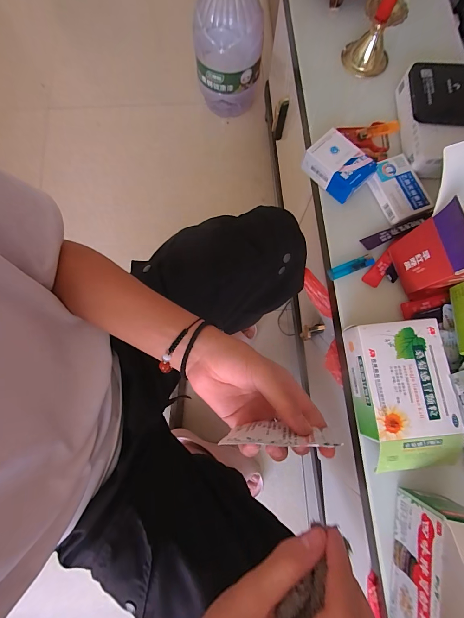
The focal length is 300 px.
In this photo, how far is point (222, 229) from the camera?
1.476ft

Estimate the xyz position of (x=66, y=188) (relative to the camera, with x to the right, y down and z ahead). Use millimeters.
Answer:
(-585, -426, 1054)

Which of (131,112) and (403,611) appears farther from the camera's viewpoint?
(131,112)

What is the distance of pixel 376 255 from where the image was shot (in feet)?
1.615

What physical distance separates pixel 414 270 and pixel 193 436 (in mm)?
648

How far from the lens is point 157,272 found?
1.480 ft

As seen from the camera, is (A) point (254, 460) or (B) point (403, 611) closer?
(B) point (403, 611)

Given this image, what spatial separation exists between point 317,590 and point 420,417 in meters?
0.282

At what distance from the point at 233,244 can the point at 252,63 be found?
0.834m

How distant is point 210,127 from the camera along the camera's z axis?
45.62 inches

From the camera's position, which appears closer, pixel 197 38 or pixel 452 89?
pixel 452 89

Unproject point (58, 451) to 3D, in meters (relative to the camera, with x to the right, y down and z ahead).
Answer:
(-0.166, 0.137, 0.287)

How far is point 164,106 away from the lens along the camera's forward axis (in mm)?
1148

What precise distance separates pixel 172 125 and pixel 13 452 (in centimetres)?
124.3

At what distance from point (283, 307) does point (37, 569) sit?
0.783m

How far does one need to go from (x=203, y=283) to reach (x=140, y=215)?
739 millimetres

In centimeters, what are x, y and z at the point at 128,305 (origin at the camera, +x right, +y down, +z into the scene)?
(-11.1, -0.3, 32.0)

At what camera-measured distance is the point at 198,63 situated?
0.947 m

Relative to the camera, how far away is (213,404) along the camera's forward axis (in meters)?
0.281

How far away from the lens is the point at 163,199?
106.5cm

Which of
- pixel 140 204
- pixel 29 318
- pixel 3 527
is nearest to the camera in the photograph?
pixel 3 527

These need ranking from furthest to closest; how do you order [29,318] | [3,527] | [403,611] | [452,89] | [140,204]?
[140,204] > [452,89] > [403,611] > [29,318] > [3,527]

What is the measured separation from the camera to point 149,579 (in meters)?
0.351
